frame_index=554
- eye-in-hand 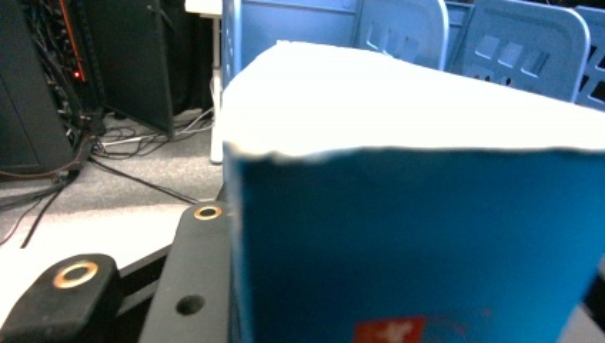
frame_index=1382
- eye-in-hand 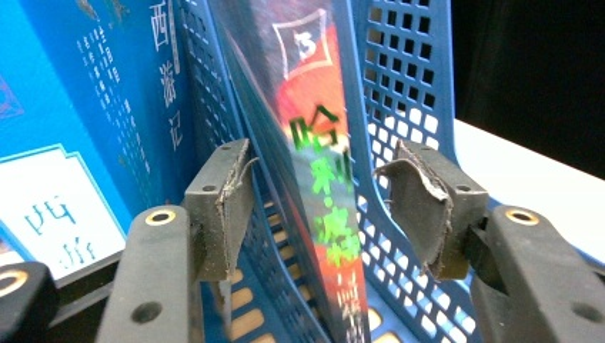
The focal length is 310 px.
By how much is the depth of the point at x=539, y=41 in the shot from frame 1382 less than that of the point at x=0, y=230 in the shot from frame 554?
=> 17.0 cm
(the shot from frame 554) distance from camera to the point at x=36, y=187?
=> About 127.8 cm
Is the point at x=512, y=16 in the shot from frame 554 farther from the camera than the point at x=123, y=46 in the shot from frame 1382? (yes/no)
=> Yes
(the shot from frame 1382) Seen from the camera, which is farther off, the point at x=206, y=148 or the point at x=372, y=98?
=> The point at x=372, y=98
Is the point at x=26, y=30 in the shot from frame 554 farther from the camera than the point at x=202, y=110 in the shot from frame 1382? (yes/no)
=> Yes
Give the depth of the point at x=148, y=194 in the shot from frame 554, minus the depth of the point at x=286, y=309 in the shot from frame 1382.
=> 114.2 cm
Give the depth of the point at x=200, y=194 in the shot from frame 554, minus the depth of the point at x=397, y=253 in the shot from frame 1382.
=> 117.4 cm
